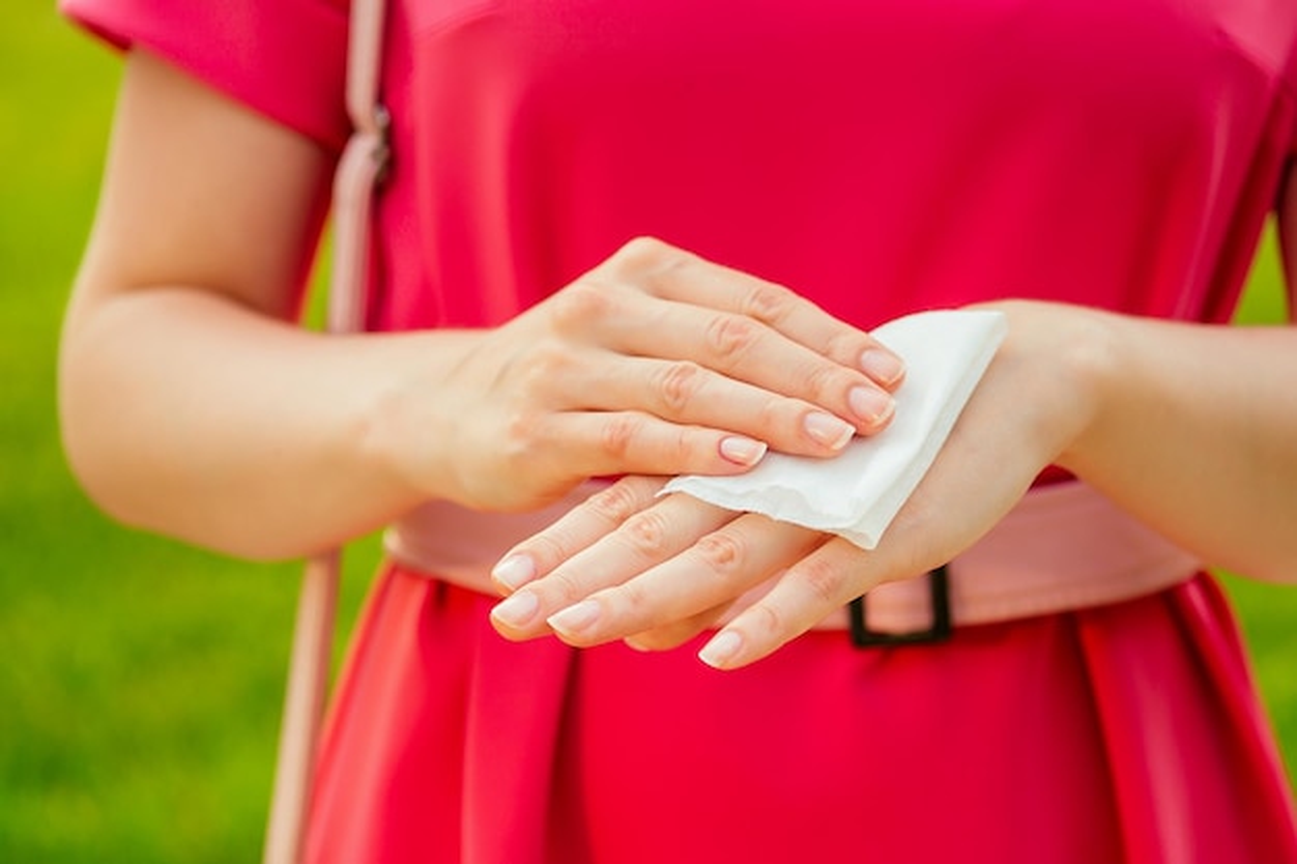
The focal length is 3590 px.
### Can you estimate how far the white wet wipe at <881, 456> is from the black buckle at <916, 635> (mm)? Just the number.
140

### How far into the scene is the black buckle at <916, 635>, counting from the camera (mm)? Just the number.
1240

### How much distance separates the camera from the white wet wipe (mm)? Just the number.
1116

